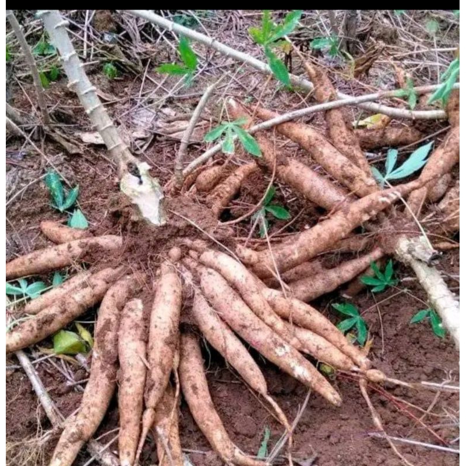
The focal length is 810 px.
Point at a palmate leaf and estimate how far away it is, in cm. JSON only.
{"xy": [247, 141], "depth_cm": 181.2}
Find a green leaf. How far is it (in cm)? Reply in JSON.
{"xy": [412, 162], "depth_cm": 198.7}
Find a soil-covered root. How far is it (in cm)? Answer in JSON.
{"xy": [161, 341], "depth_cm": 171.1}
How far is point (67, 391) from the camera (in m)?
1.748
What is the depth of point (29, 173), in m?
2.172
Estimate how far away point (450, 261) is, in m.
1.918
